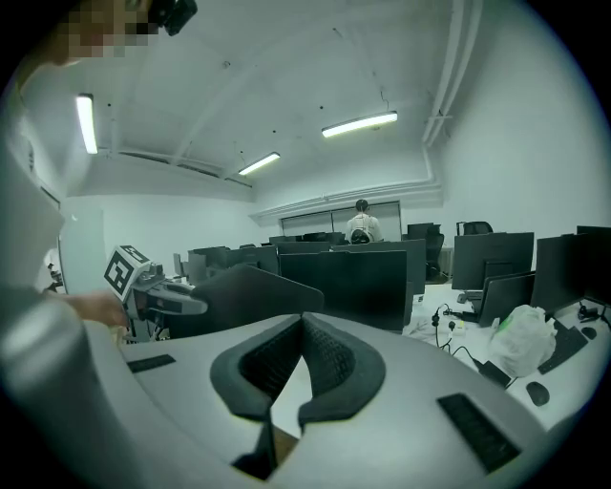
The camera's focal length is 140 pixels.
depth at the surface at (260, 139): 2.58 m
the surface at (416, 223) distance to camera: 2.66 m
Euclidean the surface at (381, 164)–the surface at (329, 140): 1.23 m
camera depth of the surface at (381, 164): 2.66 m
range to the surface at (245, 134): 2.34 m
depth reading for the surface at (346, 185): 3.10 m
